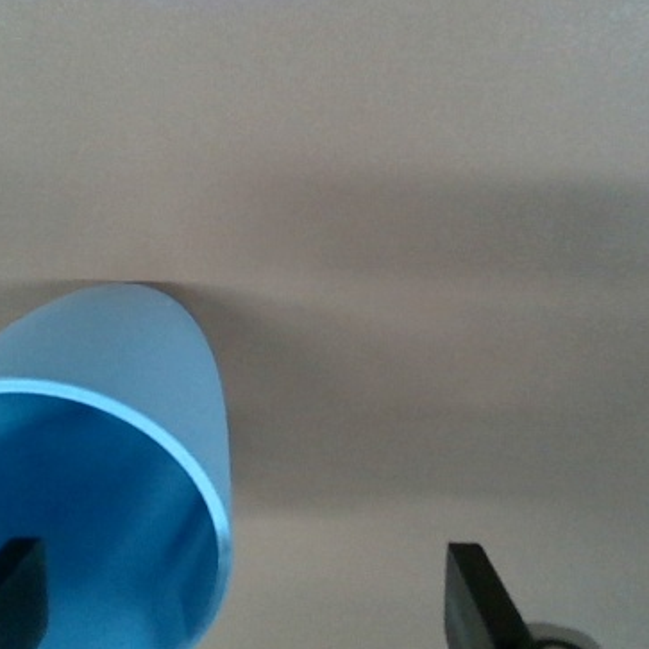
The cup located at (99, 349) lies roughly 0.06 m from the fingertips.
